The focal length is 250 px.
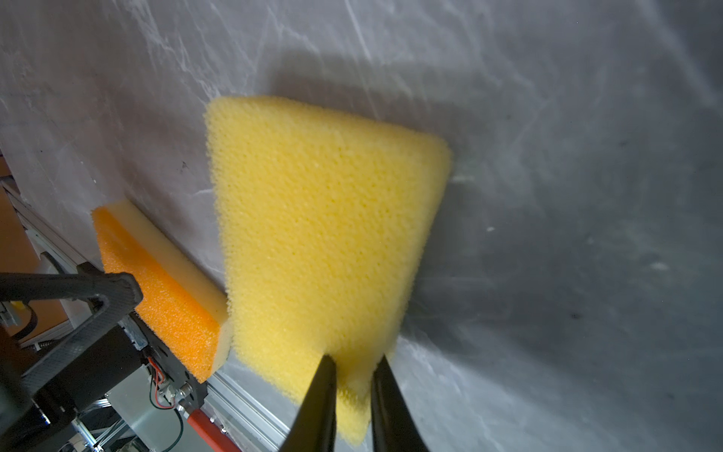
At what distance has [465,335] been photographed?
0.090 meters

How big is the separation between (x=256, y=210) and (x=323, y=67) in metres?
0.049

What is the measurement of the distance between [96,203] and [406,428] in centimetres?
28.0

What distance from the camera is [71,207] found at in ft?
0.813

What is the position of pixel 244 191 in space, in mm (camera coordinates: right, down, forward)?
(-37, -9, 87)

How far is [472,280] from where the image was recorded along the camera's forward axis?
82mm

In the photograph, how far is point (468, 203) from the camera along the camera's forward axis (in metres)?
0.075

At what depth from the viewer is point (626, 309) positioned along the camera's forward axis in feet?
0.215

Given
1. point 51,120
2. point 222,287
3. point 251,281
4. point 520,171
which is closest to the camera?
point 520,171

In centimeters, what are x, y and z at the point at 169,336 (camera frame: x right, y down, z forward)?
(-12.9, 7.8, 17.8)

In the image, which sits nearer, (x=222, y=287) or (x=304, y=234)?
(x=304, y=234)

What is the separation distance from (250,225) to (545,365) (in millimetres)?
106

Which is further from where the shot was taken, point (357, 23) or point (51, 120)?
point (51, 120)

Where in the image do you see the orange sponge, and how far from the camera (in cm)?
(164, 285), 15.4 cm

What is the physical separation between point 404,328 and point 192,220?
0.131 meters

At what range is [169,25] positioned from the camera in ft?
0.347

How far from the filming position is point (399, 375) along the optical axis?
0.370 ft

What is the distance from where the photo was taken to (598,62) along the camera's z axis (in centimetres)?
5.3
